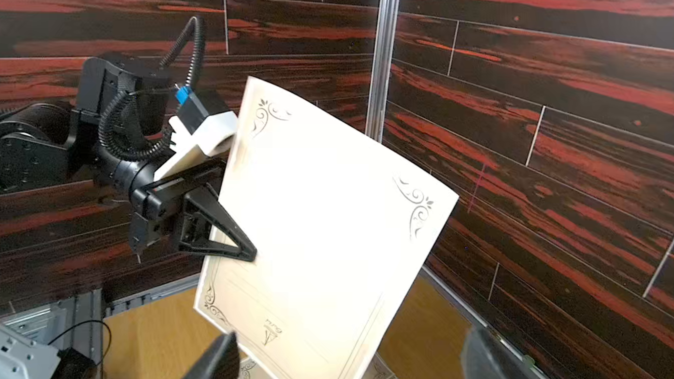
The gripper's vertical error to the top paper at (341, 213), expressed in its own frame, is 3 inches down.
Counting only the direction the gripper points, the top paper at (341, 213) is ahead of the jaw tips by 7 inches.
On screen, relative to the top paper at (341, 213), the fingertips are lower.
